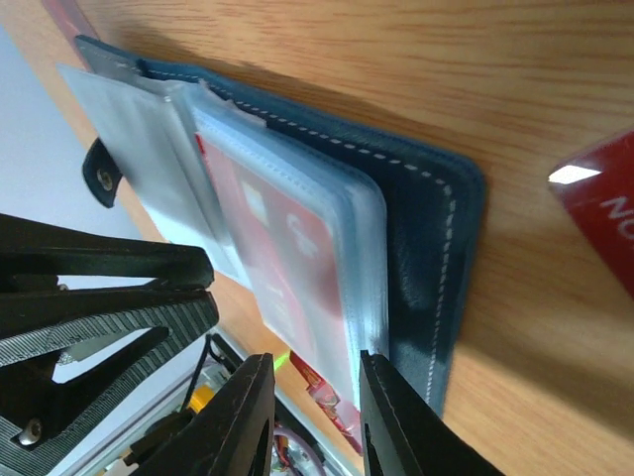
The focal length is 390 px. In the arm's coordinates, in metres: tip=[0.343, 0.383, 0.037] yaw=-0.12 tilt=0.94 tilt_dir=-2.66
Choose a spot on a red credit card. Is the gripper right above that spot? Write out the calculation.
Red credit card: pixel (592, 183)
Going straight down, the gripper lands at: (347, 345)
Offset right in the image ≈ 0.020 m
Offset up in the image ≈ 0.066 m
Image right, in the arm's axes = (cos(yaw), sin(yaw)) = (cos(-0.12), sin(-0.12)) = (0.993, -0.120)
Image up, in the arm's axes = (-sin(yaw), cos(yaw)) = (0.120, 0.993)
Move = offset right × image right + offset up × image up = 0.020 × (0.993, -0.120) + 0.066 × (0.120, 0.993) = (0.028, 0.063) m
Goal = tip + move = (0.343, 0.383) + (0.028, 0.063) = (0.371, 0.446) m
Length of the move = √(0.028² + 0.063²) = 0.069 m
Lined up (within 0.02 m)? 0.069 ≥ 0.02, so no
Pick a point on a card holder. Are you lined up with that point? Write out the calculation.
Card holder: pixel (432, 187)
Going straight down, the gripper lands at: (347, 345)
Offset right in the image ≈ 0.004 m
Offset up in the image ≈ 0.053 m
Image right, in the arm's axes = (cos(yaw), sin(yaw)) = (cos(-0.12), sin(-0.12)) = (0.993, -0.120)
Image up, in the arm's axes = (-sin(yaw), cos(yaw)) = (0.120, 0.993)
Move = offset right × image right + offset up × image up = 0.004 × (0.993, -0.120) + 0.053 × (0.120, 0.993) = (0.010, 0.052) m
Goal = tip + move = (0.343, 0.383) + (0.010, 0.052) = (0.353, 0.435) m
Length of the move = √(0.010² + 0.052²) = 0.053 m
Lined up (within 0.02 m)? 0.053 ≥ 0.02, so no
